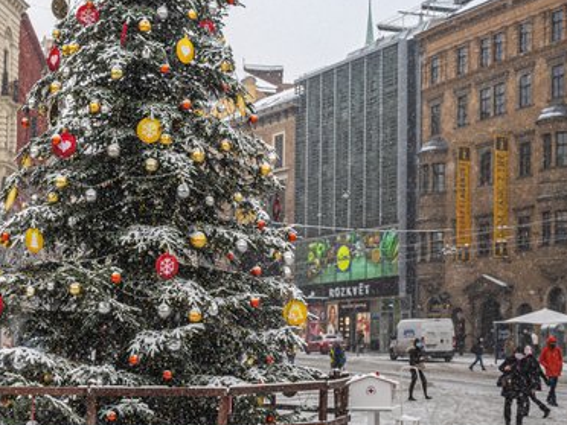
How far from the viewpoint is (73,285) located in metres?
19.5

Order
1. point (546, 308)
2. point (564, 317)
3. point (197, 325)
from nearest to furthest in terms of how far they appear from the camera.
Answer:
point (197, 325) → point (564, 317) → point (546, 308)

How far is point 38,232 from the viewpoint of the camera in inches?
795

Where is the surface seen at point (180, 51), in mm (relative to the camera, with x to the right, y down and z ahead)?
(-1390, -2192, 20225)

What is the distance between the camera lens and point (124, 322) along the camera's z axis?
19871 millimetres

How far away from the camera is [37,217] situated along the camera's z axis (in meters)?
20.3

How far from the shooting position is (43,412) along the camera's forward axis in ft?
65.2

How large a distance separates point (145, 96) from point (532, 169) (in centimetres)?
5389

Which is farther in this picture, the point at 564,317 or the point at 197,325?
the point at 564,317

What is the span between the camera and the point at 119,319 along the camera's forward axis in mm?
19831

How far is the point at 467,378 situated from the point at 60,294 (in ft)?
106

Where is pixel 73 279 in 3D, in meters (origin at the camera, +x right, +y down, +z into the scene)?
(-2.75, 0.89, 19.59)

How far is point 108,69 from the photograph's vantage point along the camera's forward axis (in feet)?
66.0

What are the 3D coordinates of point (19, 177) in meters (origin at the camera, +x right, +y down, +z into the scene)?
(-3.71, -0.48, 20.80)

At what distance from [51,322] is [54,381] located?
94 centimetres

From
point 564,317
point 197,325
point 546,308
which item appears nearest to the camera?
point 197,325

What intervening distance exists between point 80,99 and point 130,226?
186 centimetres

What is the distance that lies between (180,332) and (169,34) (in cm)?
428

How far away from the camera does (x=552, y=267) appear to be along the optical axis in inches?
2783

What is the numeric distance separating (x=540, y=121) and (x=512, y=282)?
316 inches

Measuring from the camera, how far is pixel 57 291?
65.0 feet

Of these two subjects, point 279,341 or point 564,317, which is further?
point 564,317

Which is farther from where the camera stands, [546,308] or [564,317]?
[546,308]
